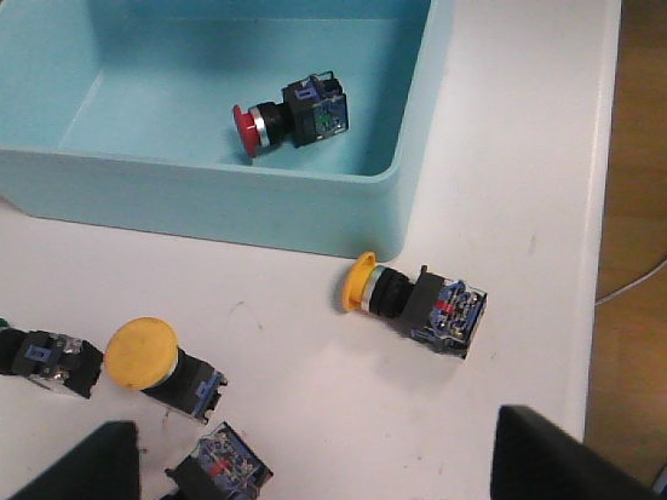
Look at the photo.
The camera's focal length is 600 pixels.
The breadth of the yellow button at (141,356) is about 38 mm.
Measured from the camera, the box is 498 mm away.
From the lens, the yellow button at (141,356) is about 316 mm away.
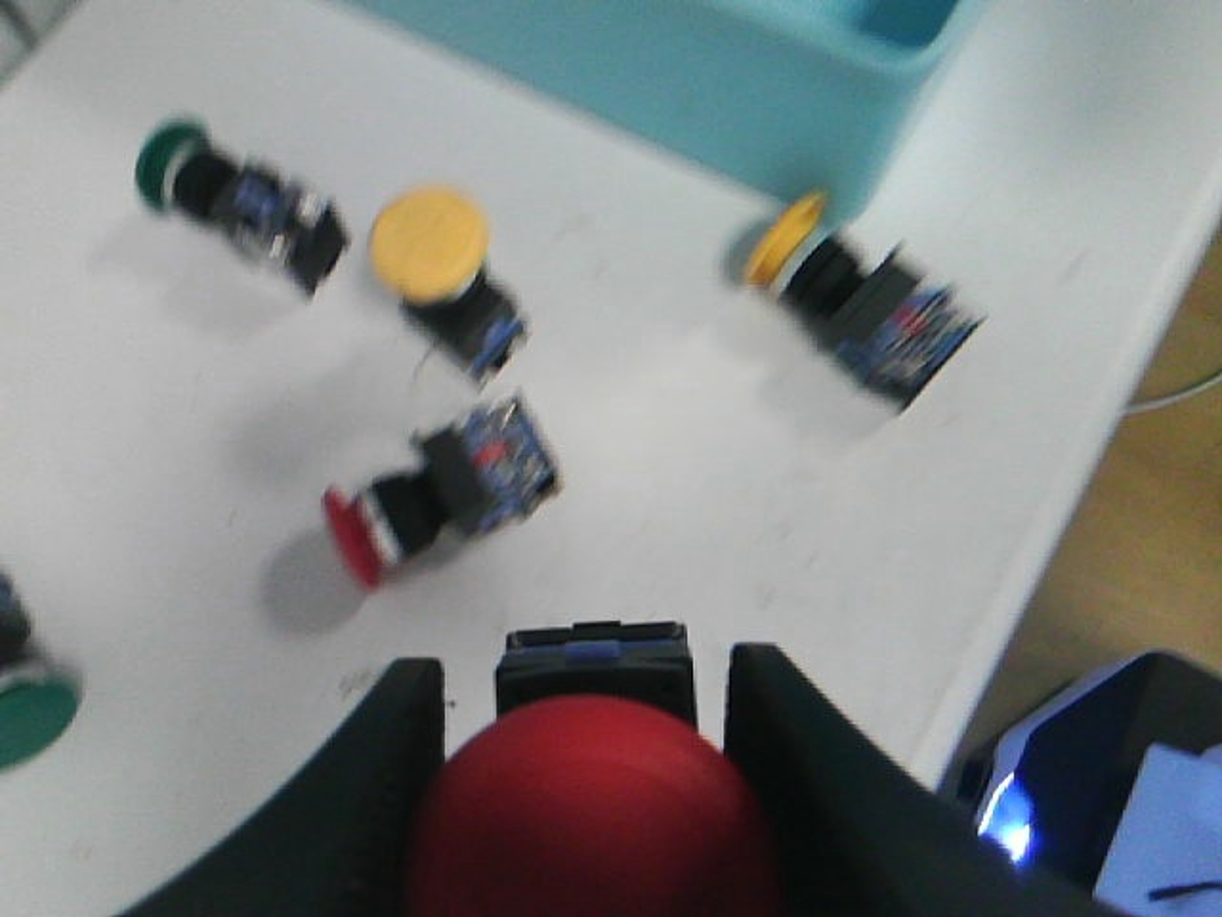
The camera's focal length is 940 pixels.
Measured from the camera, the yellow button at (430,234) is 311 mm away.
